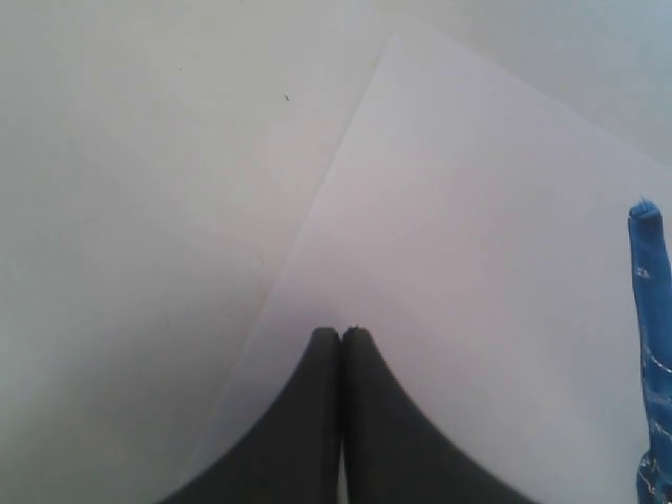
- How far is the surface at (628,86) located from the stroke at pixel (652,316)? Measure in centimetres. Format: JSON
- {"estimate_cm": 15.3}
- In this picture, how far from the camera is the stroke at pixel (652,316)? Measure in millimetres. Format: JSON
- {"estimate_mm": 173}
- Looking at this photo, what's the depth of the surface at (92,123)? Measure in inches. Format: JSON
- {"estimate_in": 5.5}
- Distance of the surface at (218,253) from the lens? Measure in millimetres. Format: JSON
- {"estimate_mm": 133}
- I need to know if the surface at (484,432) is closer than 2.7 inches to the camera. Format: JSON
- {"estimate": false}
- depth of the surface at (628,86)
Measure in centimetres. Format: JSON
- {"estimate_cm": 27.4}
